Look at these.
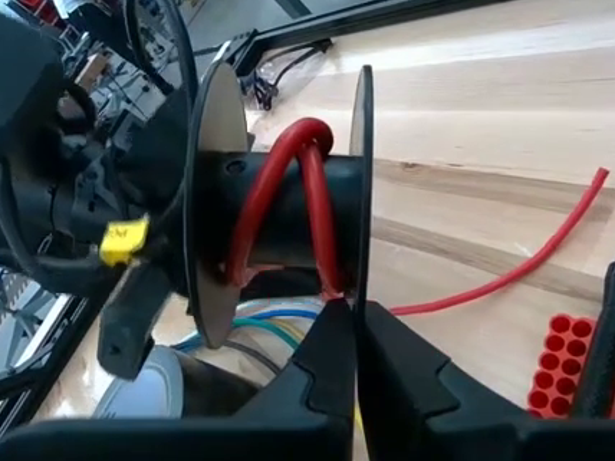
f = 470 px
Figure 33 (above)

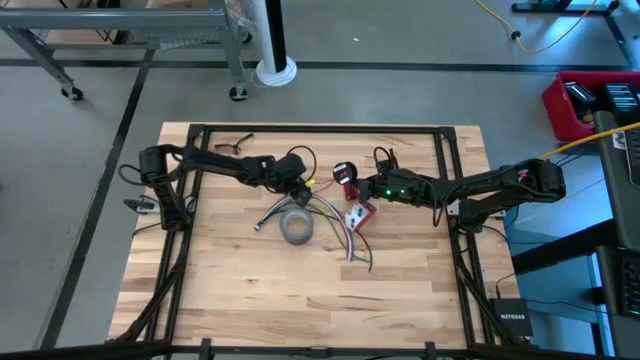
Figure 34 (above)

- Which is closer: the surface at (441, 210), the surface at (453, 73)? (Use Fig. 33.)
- The surface at (441, 210), I think.
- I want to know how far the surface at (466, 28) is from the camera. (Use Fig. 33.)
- 35.3 cm, roughly.
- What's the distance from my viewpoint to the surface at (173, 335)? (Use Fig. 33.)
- Around 42.8 cm.
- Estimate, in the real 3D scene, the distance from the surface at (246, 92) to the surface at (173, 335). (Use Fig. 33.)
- They're about 30.4 cm apart.
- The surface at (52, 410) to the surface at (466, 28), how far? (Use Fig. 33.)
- I'd say 57.5 cm.
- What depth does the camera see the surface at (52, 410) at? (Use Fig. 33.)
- Somewhere near 52.9 cm.
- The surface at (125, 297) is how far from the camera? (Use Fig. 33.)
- I'd estimate 19.8 cm.
